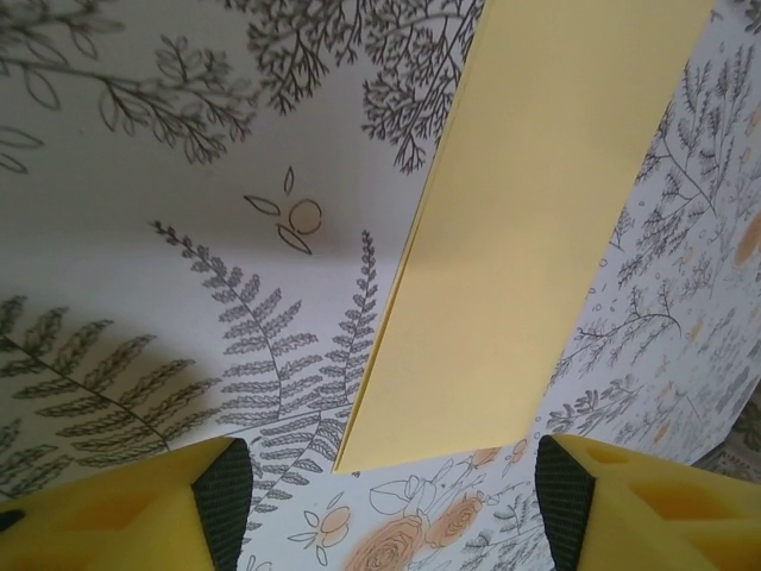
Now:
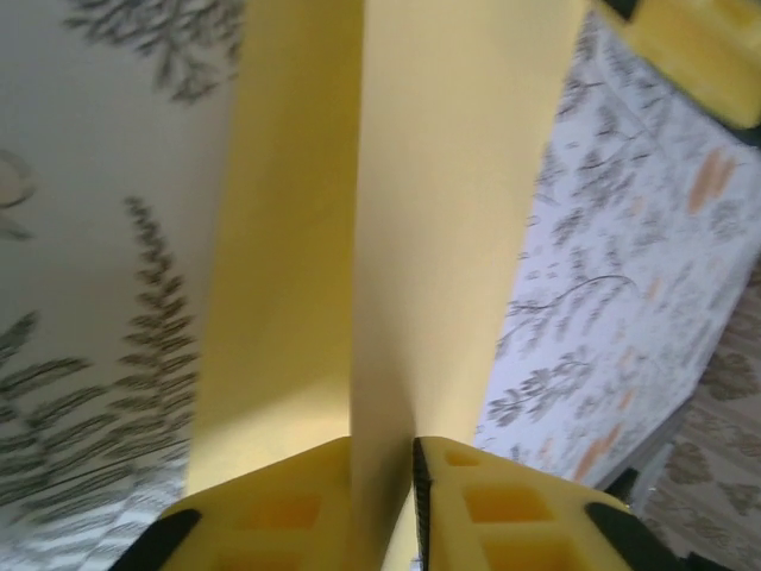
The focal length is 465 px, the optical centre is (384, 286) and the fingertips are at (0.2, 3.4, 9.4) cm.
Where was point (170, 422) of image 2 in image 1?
[347, 388]
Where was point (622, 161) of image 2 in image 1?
[680, 217]
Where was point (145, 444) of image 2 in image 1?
[331, 401]
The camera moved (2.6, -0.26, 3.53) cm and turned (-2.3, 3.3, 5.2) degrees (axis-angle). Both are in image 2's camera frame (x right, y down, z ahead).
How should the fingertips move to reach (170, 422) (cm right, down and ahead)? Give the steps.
Match in image 1: (347, 388)
Lens distortion: small
With the camera's turn undone = (347, 388) rotated by (2.3, -3.3, -5.2) degrees = (329, 373)
Parallax in x = 329 - 170 = 159 px
Pixels from centre = 329 - 384 = -55 px
Depth = (focal length * move right - pixels from centre * move ahead) / parallax = (465 * 2.6 - (-55) * 3.53) / 159 = (1209 - (-194.15)) / 159 = 1403.15 / 159 = 8.8 cm
Right of the camera = (x - centre x) * depth / focal length = (170 - 384) * 8.8 / 465 = -4.0 cm
Down from the camera = (y - centre y) * depth / focal length = (422 - 286) * 8.8 / 465 = 2.6 cm
Offset = (right, down, depth) - fingertips = (-4.0, 2.6, 8.8) - (0.2, 3.4, 9.4) = (-4.2, -0.8, -0.6) cm
Is that point where the fingertips would close? maybe
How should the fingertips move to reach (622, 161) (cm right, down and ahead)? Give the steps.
Match in image 1: (680, 217)
Lens distortion: small, but the parallax is too slight for a reliable depth
Depth ≈ 17.9 cm
Right of the camera ≈ 9.3 cm
Down from the camera ≈ -4.9 cm
Offset = (right, down, depth) - fingertips = (9.3, -4.9, 17.9) - (0.2, 3.4, 9.4) = (9.1, -8.3, 8.5) cm
Is that point where the fingertips would close? no
